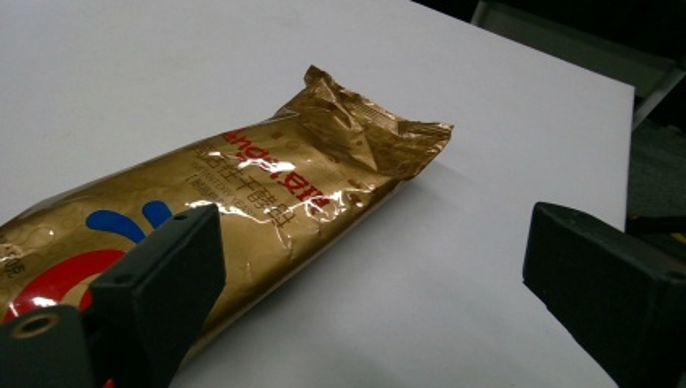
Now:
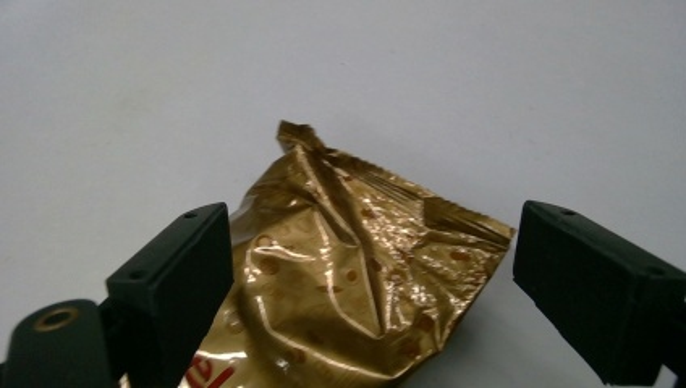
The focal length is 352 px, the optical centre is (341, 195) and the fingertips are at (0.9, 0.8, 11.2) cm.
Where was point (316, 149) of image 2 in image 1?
[333, 84]
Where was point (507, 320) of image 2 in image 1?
[435, 192]
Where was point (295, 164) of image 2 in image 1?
[321, 87]
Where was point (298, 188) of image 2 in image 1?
[322, 102]
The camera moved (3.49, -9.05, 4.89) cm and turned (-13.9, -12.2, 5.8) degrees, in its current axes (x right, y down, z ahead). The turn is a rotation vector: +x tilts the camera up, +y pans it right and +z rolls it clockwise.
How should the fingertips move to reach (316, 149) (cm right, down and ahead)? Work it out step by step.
In image 1: (333, 84)
Lens distortion: small
Corrected for the turn = (333, 84) rotated by (13.9, 12.2, -5.8) degrees = (395, -25)
Disparity in y = -25 − 149 = -174 px
Pixels from centre = -25 − 195 = -220 px
Depth = (focal length × move down − pixels from centre × move ahead) ÷ disparity = (352 × (-9.05) − (-220) × 4.89) ÷ (-174) = (-3185.6 − (-1075.8)) ÷ (-174) = -2109.8 ÷ (-174) = 12.1 cm
Right of the camera = (x − centre x) × depth ÷ focal length = (316 − 341) × 12.1 ÷ 352 = -0.9 cm
Down from the camera = (y − centre y) × depth ÷ focal length = (149 − 195) × 12.1 ÷ 352 = -1.6 cm
Offset = (right, down, depth) − fingertips = (-0.9, -1.6, 12.1) − (0.9, 0.8, 11.2) = (-1.8, -2.4, 0.9) cm
Is that point where the fingertips would close? no
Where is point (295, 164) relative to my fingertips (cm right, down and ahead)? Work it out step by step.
In image 1: (321, 87)
Lens distortion: small
Corrected for the turn = (321, 87) rotated by (13.9, 12.2, -5.8) degrees = (382, -19)
Disparity in y = -19 − 164 = -183 px
Pixels from centre = -19 − 195 = -214 px
Depth = (focal length × move down − pixels from centre × move ahead) ÷ disparity = (352 × (-9.05) − (-214) × 4.89) ÷ (-183) = (-3185.6 − (-1046.46)) ÷ (-183) = -2139.14 ÷ (-183) = 11.7 cm
Right of the camera = (x − centre x) × depth ÷ focal length = (295 − 341) × 11.7 ÷ 352 = -1.5 cm
Down from the camera = (y − centre y) × depth ÷ focal length = (164 − 195) × 11.7 ÷ 352 = -1.0 cm
Offset = (right, down, depth) − fingertips = (-1.5, -1.0, 11.7) − (0.9, 0.8, 11.2) = (-2.4, -1.8, 0.5) cm
Is that point where the fingertips would close? maybe
